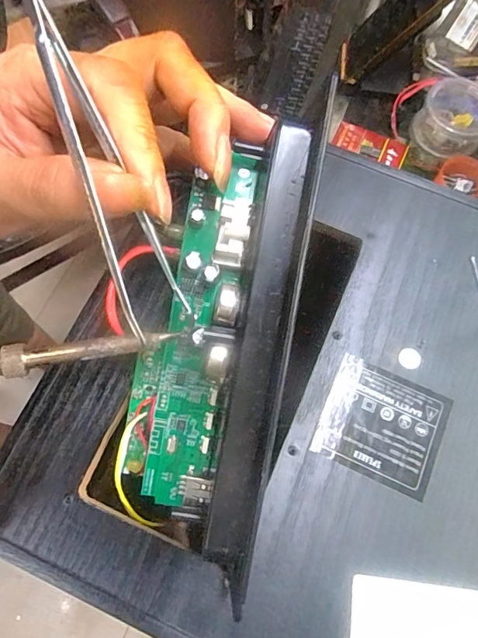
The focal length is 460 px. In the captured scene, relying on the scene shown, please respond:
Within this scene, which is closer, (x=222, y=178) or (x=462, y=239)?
(x=222, y=178)

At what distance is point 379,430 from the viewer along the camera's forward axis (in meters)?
0.211

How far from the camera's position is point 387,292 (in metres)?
0.233

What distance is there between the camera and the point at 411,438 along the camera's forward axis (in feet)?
0.690

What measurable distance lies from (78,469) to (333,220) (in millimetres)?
176

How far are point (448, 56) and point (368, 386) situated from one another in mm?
526

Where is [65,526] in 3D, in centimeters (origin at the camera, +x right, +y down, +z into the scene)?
(-7.4, 8.8, 19.5)

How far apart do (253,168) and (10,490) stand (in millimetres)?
173

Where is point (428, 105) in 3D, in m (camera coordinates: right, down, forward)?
(0.214, -0.242, 0.518)

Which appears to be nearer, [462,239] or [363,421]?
[363,421]

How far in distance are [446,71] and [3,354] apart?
23.15 inches

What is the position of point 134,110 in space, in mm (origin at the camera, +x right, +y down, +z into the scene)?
(-36, -72, 158)

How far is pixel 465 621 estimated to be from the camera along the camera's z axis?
0.187 m

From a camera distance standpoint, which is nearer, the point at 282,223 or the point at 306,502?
the point at 282,223

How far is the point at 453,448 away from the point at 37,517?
186 millimetres

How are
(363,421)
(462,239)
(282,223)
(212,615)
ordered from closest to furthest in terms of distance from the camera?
1. (282,223)
2. (212,615)
3. (363,421)
4. (462,239)

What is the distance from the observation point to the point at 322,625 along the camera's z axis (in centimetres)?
18.6

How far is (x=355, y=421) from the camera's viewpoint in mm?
212

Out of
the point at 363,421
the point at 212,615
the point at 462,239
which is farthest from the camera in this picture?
the point at 462,239

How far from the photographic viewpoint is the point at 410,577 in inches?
7.55

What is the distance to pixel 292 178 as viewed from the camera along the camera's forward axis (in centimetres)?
16.4

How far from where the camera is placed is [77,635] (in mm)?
1154

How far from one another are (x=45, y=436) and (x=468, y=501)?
0.190m
